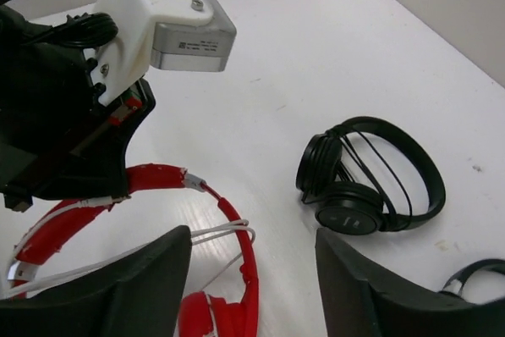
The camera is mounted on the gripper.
| the black plastic headphones at (350, 208) lateral side | right |
| camera depth of the black plastic headphones at (350, 208) | 32.9 cm |
